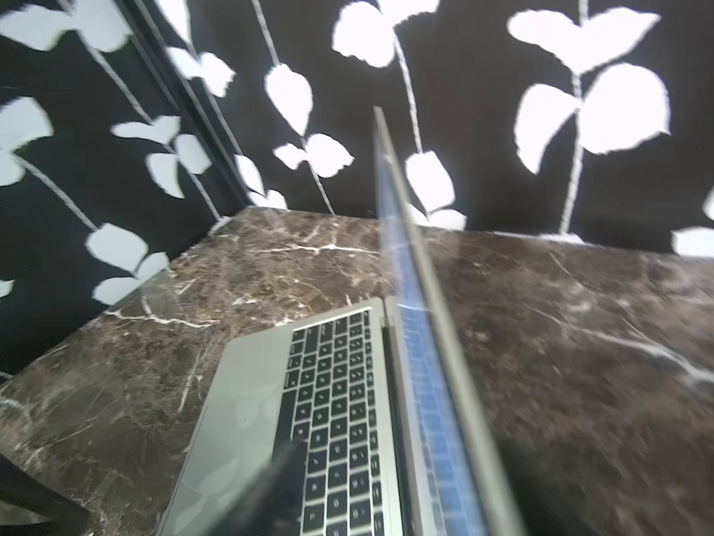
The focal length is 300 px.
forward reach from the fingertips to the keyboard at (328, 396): 0.16 m
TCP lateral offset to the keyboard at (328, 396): 0.07 m left
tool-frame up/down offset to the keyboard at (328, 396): 0.15 m down
